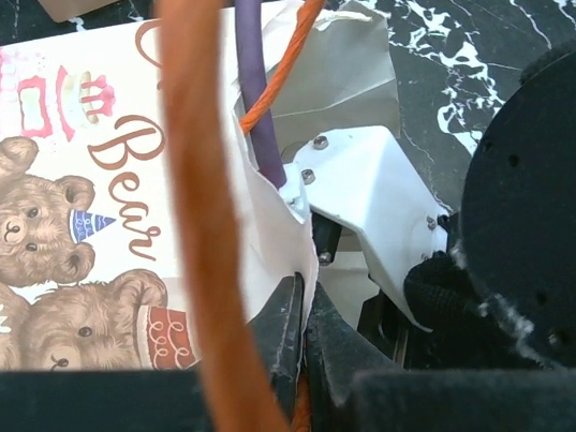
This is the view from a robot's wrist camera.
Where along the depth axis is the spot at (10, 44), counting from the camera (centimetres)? 34.0 centimeters.
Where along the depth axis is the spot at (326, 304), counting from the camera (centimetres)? 11.4 centimeters.
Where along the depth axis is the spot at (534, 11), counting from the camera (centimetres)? 33.9 centimeters.
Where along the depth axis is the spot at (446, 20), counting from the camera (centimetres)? 33.9 centimeters.
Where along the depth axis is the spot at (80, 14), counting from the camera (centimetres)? 34.8 centimeters.
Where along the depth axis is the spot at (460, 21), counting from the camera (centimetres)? 33.8 centimeters.
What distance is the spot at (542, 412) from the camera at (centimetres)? 3.1 centimeters.
